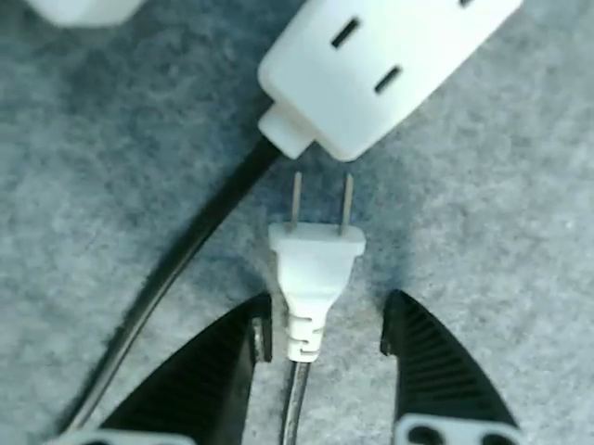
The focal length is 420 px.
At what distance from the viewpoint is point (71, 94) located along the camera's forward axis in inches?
4.01

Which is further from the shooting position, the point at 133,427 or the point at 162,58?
the point at 162,58

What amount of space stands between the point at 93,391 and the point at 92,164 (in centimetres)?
7.1

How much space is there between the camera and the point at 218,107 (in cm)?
10.6

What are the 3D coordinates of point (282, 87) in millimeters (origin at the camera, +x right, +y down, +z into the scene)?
(-6, -29, 88)

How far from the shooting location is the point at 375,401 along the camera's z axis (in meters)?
0.141

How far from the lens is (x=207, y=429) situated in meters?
0.080

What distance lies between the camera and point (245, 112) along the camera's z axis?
10.7 centimetres

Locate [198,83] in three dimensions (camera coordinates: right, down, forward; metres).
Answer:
(-0.027, -0.034, 0.104)

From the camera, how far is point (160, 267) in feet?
0.394

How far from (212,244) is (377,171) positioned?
0.167ft

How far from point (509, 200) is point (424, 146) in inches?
1.22

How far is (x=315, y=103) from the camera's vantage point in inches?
3.54

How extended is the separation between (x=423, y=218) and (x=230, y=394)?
70 mm

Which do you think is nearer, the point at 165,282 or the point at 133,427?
the point at 133,427

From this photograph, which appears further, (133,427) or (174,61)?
(174,61)

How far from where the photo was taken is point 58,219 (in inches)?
4.33

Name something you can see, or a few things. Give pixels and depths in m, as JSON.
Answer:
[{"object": "socket", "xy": [390, 66], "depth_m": 0.088}]
